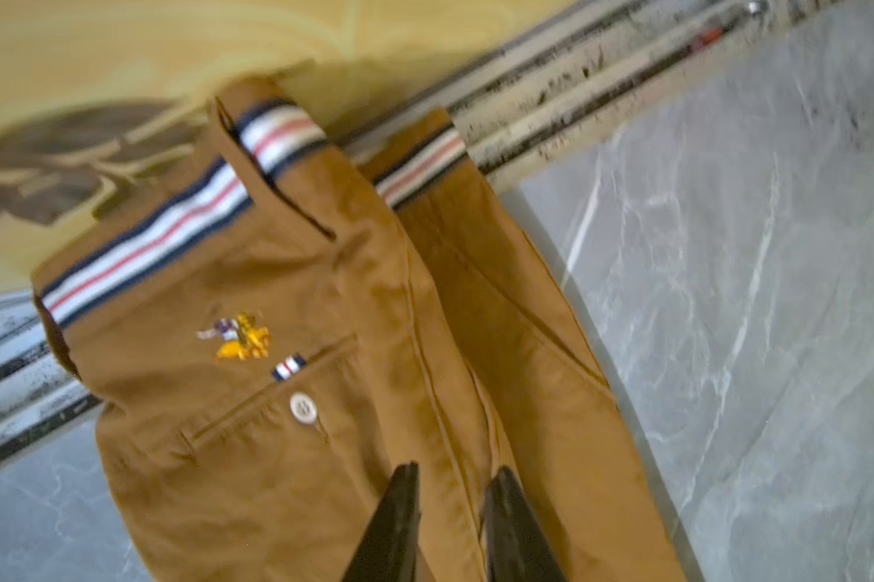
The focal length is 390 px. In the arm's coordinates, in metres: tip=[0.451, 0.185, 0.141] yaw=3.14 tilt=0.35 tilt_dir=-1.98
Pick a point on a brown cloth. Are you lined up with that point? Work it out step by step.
Brown cloth: at (306, 339)
Going straight down, the gripper lands at: (426, 389)
Offset right in the picture ≈ -0.053 m
Offset up in the picture ≈ 0.005 m
Picture right, in the arm's axes = (cos(yaw), sin(yaw)) = (cos(3.14), sin(3.14)) = (-1.000, 0.002)
Picture up, in the arm's axes = (-sin(yaw), cos(yaw)) = (-0.002, -1.000)
Move = offset right × picture right + offset up × picture up = -0.053 × (-1.000, 0.002) + 0.005 × (-0.002, -1.000) = (0.053, -0.005) m
New position = tip + move = (0.451, 0.185) + (0.053, -0.005) = (0.504, 0.180) m
Length of the move = √(0.053² + (-0.005)²) = 0.053 m
Lined up (within 0.02 m)? 0.053 ≥ 0.02, so no
